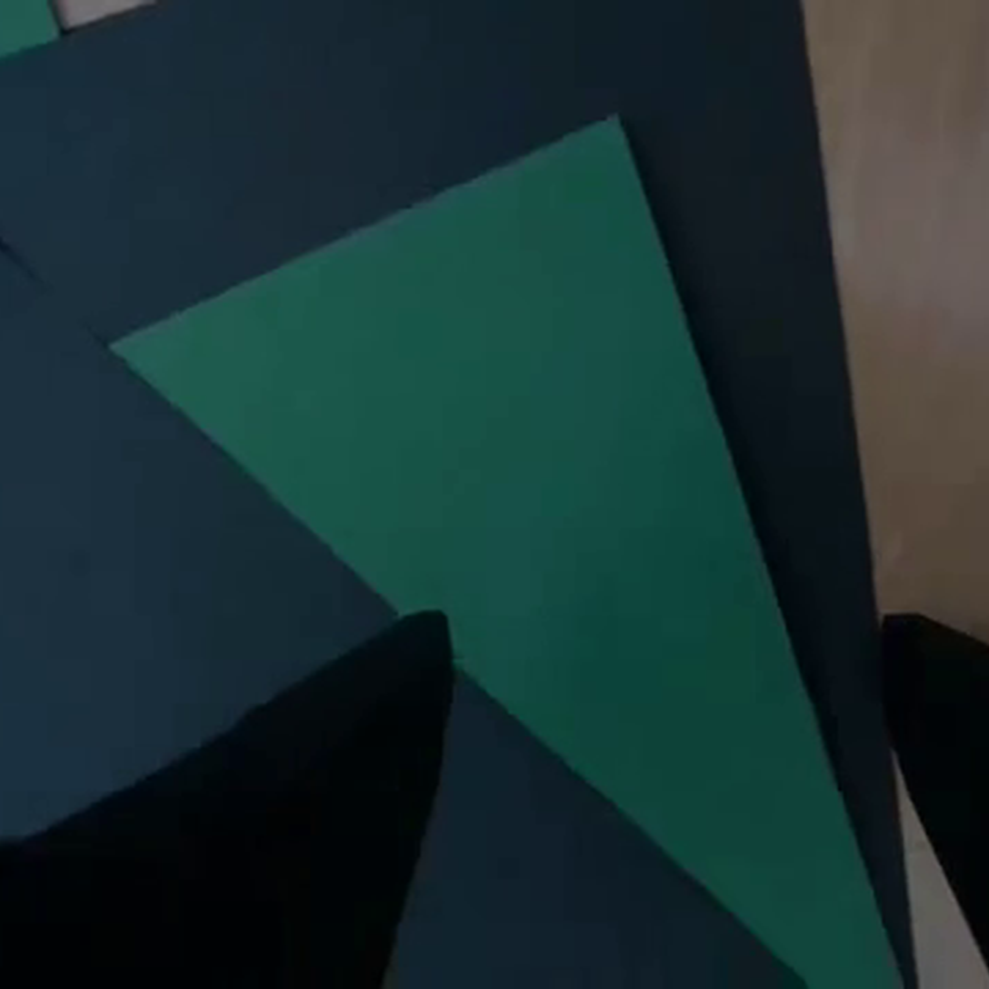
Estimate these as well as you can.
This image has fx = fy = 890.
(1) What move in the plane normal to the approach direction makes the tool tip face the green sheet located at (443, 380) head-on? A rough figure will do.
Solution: left: 3 centimetres, then up: 3 centimetres
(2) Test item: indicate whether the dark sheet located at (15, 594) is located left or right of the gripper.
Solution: left
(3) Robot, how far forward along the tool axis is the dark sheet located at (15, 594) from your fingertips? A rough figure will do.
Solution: 3 centimetres
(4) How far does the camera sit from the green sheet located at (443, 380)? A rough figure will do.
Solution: 12 centimetres
